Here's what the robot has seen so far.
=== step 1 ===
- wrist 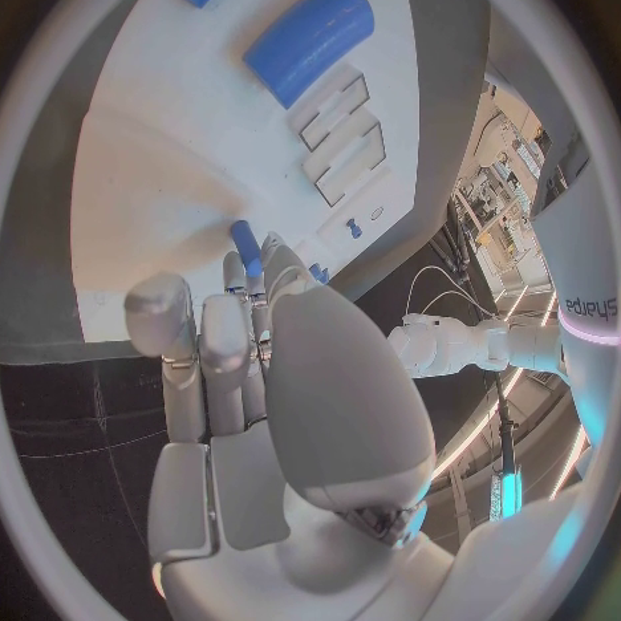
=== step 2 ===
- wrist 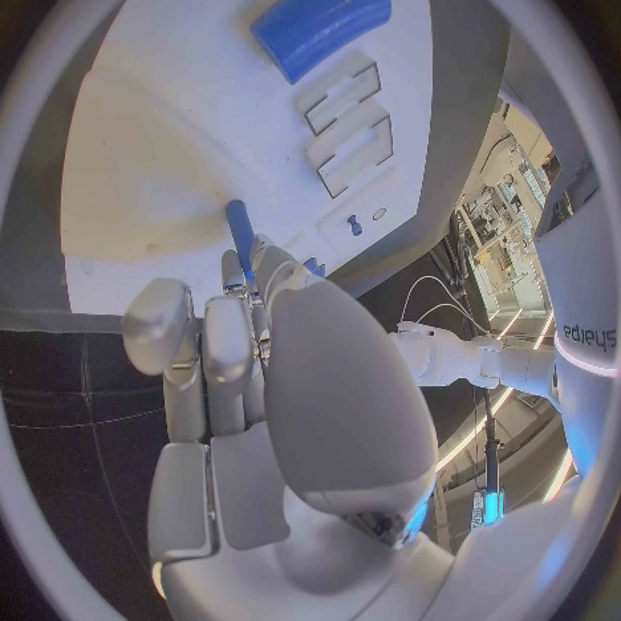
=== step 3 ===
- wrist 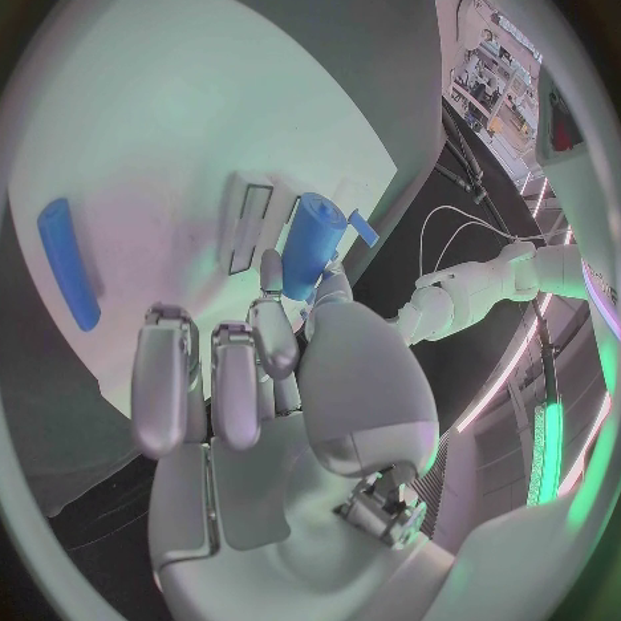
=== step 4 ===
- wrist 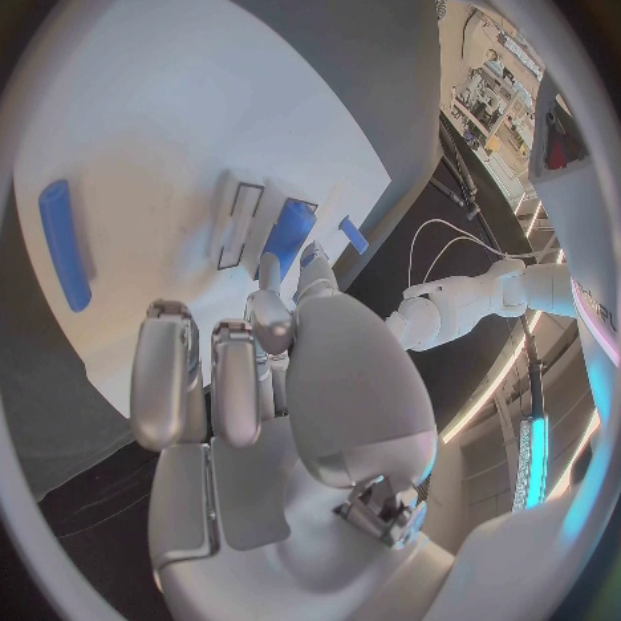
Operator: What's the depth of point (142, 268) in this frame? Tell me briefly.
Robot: The camera depth at point (142, 268) is 8 centimeters.
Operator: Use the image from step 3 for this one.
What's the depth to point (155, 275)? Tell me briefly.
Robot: The camera depth at point (155, 275) is 8 centimeters.
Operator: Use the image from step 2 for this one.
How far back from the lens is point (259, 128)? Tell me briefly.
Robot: The distance between the lens and point (259, 128) is 9 centimeters.
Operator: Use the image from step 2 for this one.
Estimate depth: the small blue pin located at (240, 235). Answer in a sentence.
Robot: The range from the camera to the small blue pin located at (240, 235) is 12 centimeters.
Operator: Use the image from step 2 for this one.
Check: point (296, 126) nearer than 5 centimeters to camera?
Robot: no
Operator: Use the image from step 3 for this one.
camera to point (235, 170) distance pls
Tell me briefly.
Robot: The camera is separated from point (235, 170) by 8 centimeters.
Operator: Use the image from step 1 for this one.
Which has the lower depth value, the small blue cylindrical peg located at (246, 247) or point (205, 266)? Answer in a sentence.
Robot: The small blue cylindrical peg located at (246, 247) and point (205, 266) differ in depth, and the closer of them is the small blue cylindrical peg located at (246, 247).
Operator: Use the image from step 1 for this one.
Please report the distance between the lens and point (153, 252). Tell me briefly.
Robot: Point (153, 252) has a depth from the camera of 11 centimeters.
